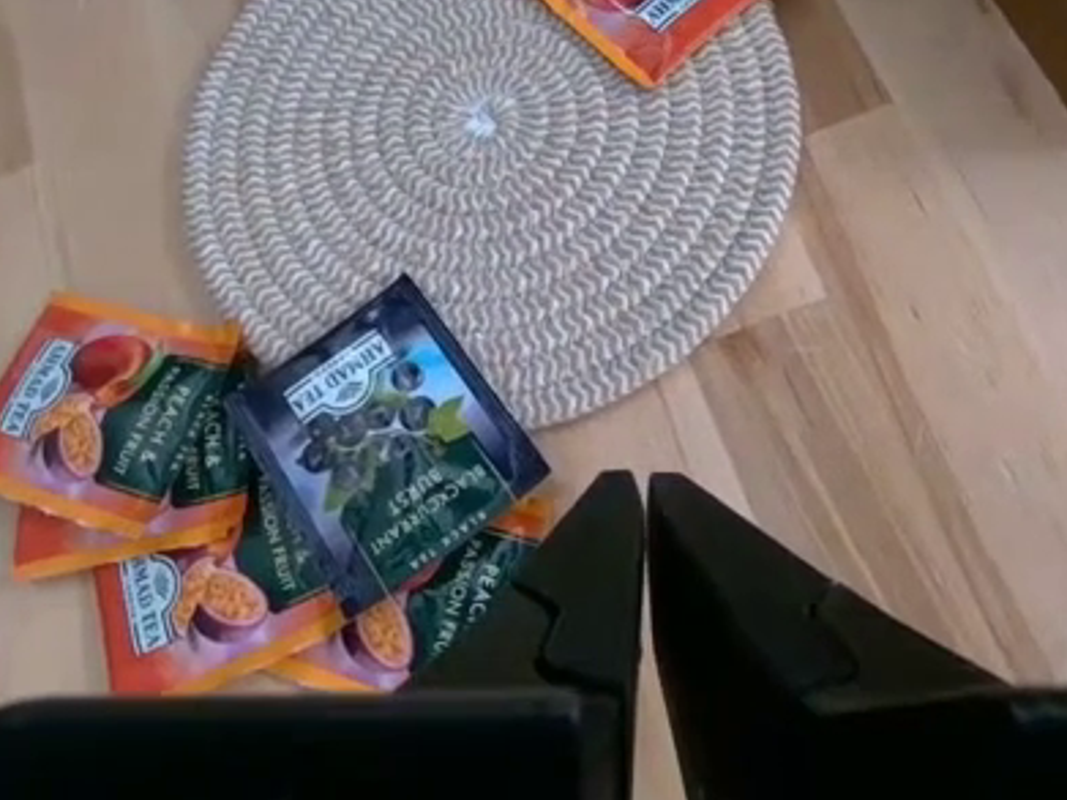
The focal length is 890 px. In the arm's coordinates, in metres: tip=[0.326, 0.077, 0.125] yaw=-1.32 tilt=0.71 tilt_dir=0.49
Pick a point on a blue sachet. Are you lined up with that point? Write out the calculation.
Blue sachet: pixel (386, 440)
Going straight down, the gripper lands at: (708, 583)
Offset right in the image ≈ -0.085 m
Offset up in the image ≈ 0.038 m
Image right, in the arm's axes = (cos(yaw), sin(yaw)) = (cos(-1.32), sin(-1.32)) = (0.248, -0.969)
Image up, in the arm's axes = (-sin(yaw), cos(yaw)) = (0.969, 0.248)
Move = offset right × image right + offset up × image up = -0.085 × (0.248, -0.969) + 0.038 × (0.969, 0.248) = (0.016, 0.092) m
Goal = tip + move = (0.326, 0.077) + (0.016, 0.092) = (0.342, 0.169) m
Distance to move = √(0.016² + 0.092²) = 0.093 m
Lined up (within 0.02 m)? 0.093 ≥ 0.02, so no
